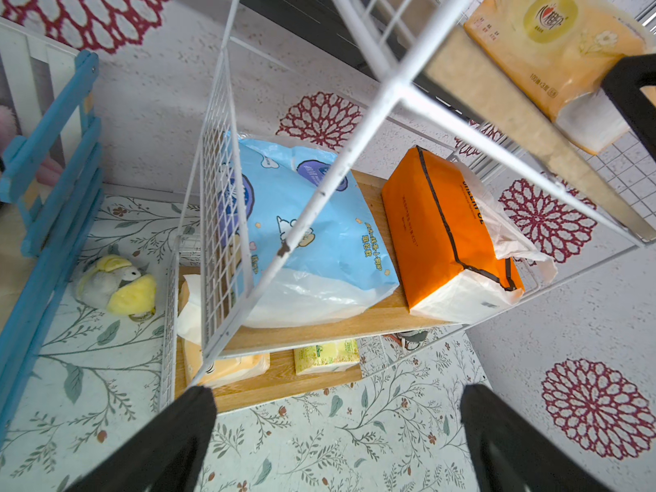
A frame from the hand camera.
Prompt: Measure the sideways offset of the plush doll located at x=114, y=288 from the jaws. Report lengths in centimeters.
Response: left 26.2

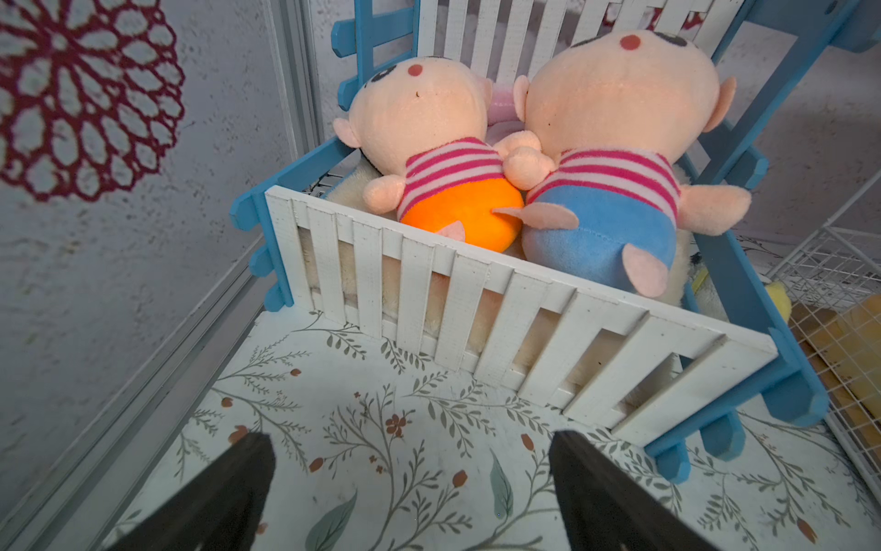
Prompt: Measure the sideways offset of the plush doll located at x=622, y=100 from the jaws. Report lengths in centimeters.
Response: right 11.8

